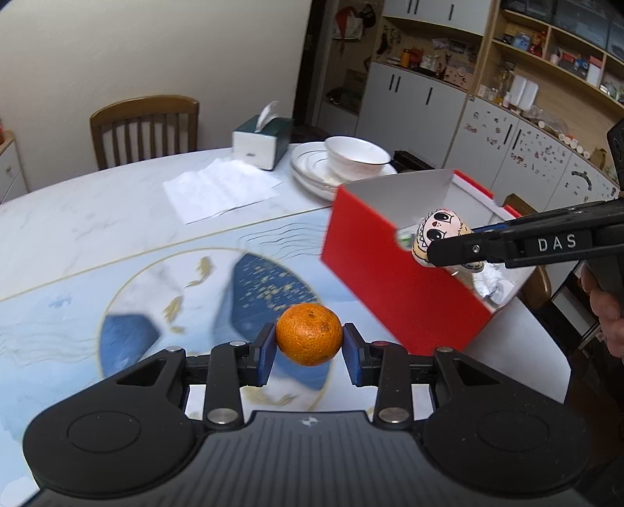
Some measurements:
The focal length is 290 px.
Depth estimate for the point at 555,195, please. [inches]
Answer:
I'd say 49.9 in.
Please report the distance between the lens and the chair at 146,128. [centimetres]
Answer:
I'd estimate 96.5 cm.
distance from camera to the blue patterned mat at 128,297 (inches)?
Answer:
11.2 in or so.
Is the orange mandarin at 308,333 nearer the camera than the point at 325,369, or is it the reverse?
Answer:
That would be the orange mandarin at 308,333.
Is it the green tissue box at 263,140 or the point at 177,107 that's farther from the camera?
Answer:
The point at 177,107 is further away.
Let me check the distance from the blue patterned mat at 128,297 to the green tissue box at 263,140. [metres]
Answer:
They're about 0.367 m apart.
